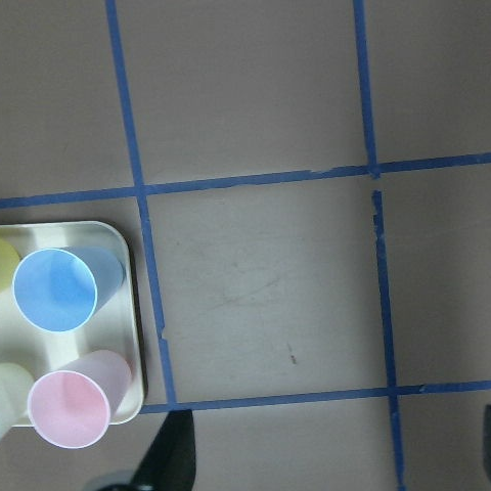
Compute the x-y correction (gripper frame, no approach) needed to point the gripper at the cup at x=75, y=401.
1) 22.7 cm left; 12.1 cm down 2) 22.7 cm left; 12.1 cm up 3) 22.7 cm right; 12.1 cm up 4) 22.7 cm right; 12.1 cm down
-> 1) 22.7 cm left; 12.1 cm down
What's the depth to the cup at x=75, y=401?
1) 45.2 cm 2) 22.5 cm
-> 1) 45.2 cm
